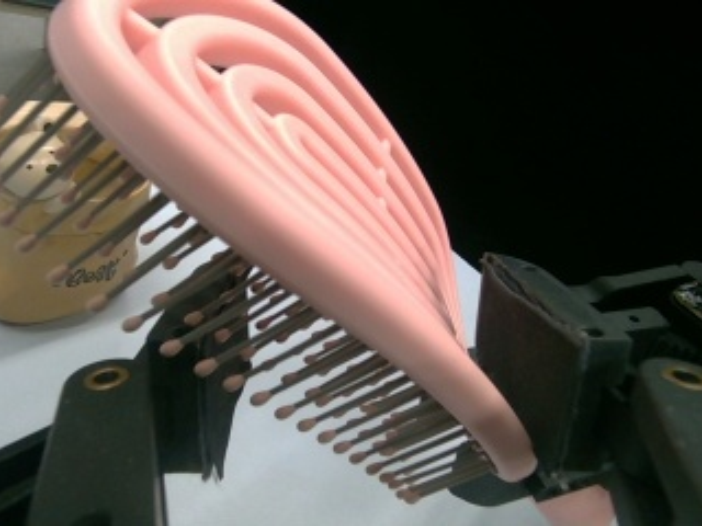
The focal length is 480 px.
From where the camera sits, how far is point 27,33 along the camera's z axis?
176.1cm

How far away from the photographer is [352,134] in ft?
0.31

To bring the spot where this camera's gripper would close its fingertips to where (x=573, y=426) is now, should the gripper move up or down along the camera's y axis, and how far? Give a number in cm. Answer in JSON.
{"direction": "down", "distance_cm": 2.3}

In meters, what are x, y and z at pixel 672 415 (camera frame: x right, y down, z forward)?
(0.040, 0.019, 0.062)

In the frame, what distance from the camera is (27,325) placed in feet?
0.75

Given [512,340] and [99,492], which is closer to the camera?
[99,492]

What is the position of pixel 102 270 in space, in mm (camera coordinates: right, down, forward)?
(-126, 4, 232)

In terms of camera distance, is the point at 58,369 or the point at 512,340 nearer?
the point at 512,340

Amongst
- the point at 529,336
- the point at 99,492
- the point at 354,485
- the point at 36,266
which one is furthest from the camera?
the point at 354,485

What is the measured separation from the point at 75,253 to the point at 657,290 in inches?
9.52

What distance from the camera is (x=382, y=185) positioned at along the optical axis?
0.10m

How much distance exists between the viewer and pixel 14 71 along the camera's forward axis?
152.8cm

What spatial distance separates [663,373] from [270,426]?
212 mm

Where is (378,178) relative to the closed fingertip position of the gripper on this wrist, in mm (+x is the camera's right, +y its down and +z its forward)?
(4, -25, -17)

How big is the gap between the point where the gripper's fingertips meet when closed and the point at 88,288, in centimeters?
18.0

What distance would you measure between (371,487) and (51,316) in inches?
7.34

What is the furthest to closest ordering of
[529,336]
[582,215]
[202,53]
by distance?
[582,215] > [529,336] > [202,53]

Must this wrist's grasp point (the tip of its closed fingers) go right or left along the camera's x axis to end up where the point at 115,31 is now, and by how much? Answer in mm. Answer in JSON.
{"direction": "left", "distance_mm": 27}

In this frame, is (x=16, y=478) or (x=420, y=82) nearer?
(x=16, y=478)

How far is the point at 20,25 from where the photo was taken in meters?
1.80

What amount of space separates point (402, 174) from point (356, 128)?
1.8cm

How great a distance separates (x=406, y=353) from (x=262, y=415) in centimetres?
21.4

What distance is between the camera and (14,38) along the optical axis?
5.563 ft

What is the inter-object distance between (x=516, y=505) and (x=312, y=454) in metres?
0.13

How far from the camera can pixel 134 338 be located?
0.824 feet

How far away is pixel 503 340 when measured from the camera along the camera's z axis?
0.11 m

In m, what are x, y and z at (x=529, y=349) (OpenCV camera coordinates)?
(0.033, 0.016, 0.091)
